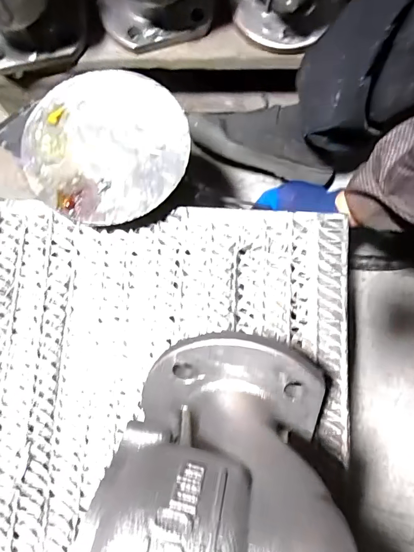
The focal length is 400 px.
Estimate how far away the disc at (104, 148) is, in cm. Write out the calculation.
Opposite edges: (20, 148), (190, 148)
Physical size ~ 17.5 cm
Apparent size = 190 - 20 = 170 px
Depth = focal length * physical size / apparent size = 400 * 17.5 / 170 = 41.2 cm
